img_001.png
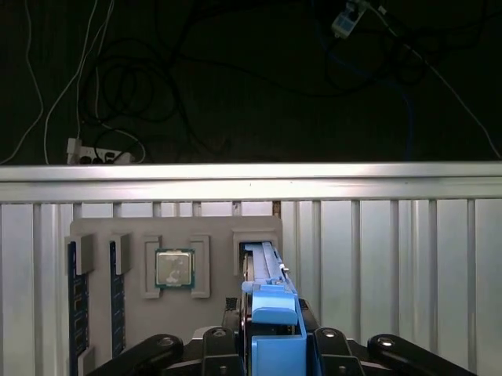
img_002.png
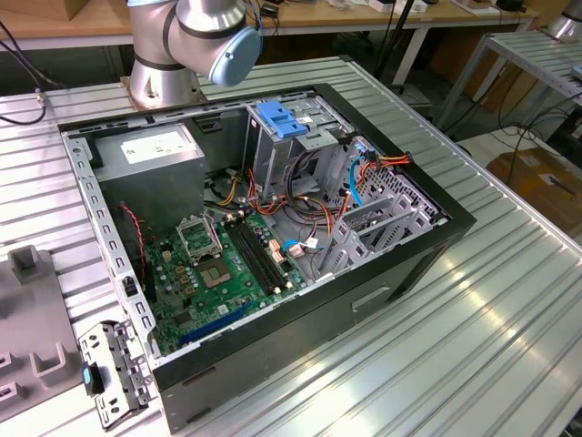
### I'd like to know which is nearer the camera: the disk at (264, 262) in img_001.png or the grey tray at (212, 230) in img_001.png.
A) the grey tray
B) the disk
B

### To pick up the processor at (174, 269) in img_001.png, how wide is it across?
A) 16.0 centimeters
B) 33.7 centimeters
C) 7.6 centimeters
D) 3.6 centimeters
D

